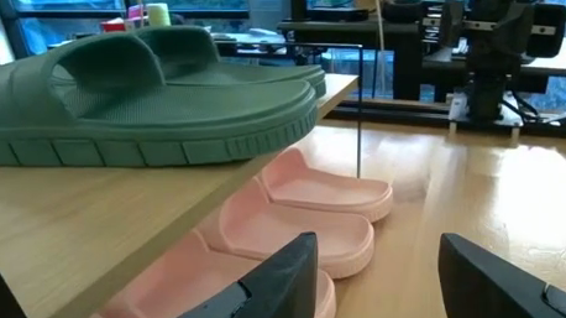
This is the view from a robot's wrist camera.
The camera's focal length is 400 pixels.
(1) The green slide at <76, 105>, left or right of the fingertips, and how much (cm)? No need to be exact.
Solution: 16 cm left
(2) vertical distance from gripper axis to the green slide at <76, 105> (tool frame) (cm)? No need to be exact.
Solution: 2 cm up
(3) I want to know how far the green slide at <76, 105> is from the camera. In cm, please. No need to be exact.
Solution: 22 cm
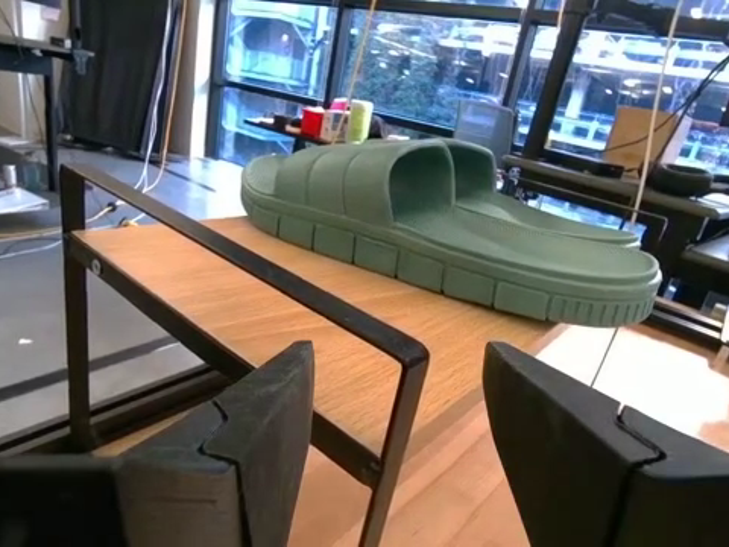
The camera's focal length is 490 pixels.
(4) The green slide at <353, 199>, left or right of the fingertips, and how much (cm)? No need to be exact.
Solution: 1 cm left
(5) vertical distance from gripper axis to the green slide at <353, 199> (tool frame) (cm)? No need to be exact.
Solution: 1 cm up
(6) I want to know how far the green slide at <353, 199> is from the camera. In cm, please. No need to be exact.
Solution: 23 cm
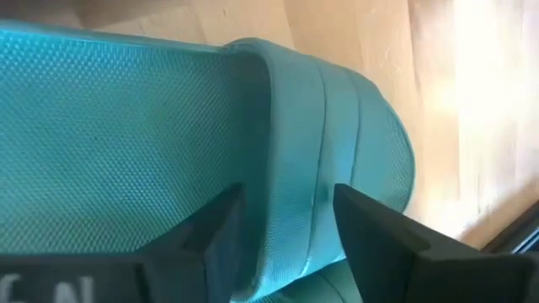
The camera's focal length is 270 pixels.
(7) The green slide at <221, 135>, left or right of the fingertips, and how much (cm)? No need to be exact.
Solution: 3 cm left
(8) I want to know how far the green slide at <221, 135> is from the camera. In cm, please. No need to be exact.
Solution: 10 cm
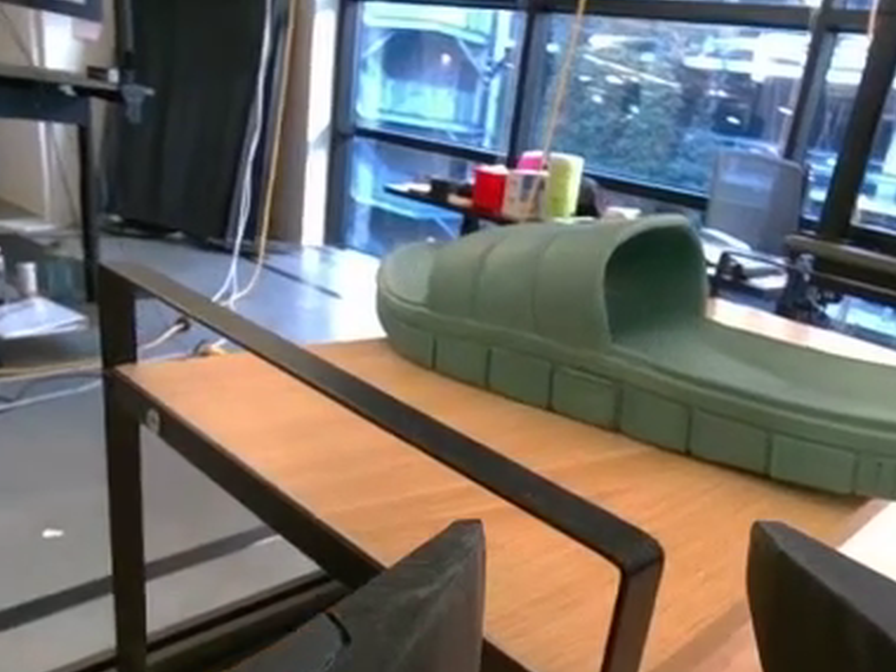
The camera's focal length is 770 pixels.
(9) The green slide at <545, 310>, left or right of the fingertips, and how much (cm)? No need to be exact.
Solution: 1 cm left
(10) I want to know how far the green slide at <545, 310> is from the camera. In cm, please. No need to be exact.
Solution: 23 cm
